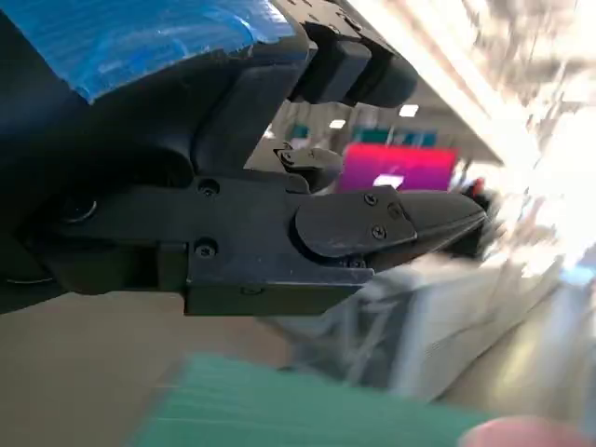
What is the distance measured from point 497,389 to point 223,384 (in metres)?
2.08

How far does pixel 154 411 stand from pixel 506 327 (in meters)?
3.12

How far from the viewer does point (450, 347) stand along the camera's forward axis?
1.80 m

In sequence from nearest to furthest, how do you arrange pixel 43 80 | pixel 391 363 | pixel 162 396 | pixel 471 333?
pixel 43 80
pixel 162 396
pixel 391 363
pixel 471 333

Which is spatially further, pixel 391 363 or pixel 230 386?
pixel 391 363

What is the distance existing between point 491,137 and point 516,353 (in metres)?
2.64

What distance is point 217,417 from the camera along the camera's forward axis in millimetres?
354

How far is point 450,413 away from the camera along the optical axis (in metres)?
0.47

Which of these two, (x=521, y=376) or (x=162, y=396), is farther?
(x=521, y=376)

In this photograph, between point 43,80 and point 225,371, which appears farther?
point 225,371

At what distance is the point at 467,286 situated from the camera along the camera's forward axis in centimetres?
179.8

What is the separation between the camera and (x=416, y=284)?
1.35 meters

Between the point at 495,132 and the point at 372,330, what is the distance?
3.67 m

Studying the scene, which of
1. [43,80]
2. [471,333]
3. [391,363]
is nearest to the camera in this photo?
[43,80]

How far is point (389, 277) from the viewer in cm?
141.1

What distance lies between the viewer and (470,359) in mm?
2173

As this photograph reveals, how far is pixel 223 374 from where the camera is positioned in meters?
0.44

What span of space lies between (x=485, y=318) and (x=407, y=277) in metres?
1.23

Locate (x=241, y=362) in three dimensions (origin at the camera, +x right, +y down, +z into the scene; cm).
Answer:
(-7.2, 17.8, 47.5)

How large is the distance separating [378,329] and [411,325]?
0.14 meters

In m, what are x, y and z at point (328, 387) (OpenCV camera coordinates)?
(0.040, 0.206, 0.463)

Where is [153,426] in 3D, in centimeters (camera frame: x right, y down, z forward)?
(-12.8, 17.9, 32.3)

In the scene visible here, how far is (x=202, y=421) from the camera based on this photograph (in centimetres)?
34.5
